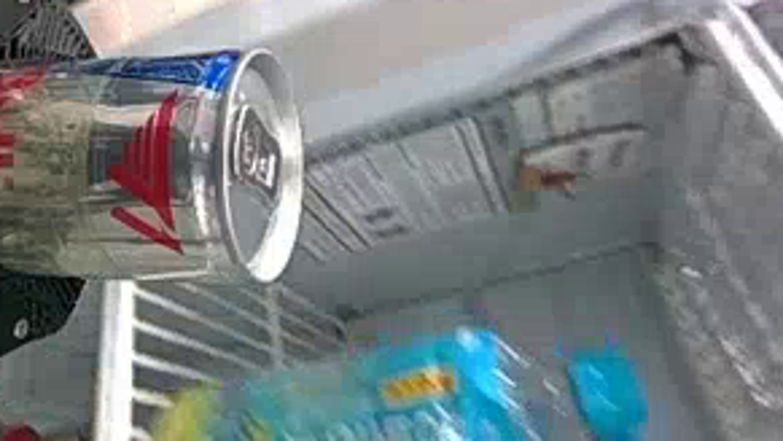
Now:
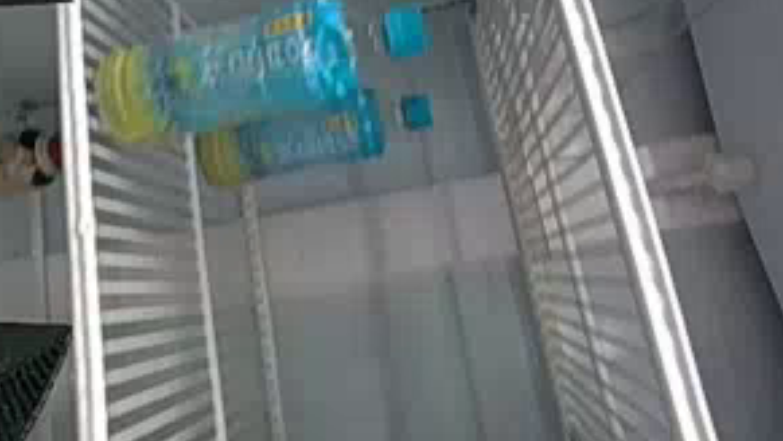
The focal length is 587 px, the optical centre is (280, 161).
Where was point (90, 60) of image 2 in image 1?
[143, 412]
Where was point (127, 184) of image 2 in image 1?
out of view
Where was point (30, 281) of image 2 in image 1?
out of view
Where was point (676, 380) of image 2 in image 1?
out of view
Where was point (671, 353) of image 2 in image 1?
out of view
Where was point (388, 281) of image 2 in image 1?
out of view
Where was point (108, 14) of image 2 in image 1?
[178, 328]
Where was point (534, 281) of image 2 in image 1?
out of view
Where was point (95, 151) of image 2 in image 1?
out of view
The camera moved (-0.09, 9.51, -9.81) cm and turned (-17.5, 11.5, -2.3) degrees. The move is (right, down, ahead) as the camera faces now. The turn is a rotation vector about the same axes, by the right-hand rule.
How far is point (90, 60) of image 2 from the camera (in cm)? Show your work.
Same point in image 1: (143, 412)
Lens distortion: small
Without the rotation = (143, 412) rotated by (17.5, -11.5, 2.3) degrees = (20, 221)
Disparity in y = 221 − 60 = 161 px
Pixels from centre = 221 − 161 = 60 px
Depth = (focal length × move down − pixels from centre × move ahead) ÷ disparity = (587 × 9.51 − 60 × (-9.81)) ÷ 161 = (5582.37 − (-588.6)) ÷ 161 = 6170.97 ÷ 161 = 38.3 cm
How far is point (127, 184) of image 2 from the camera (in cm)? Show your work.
Same point in image 1: out of view, so can't triangulate
Depth ≈ 39.9 cm
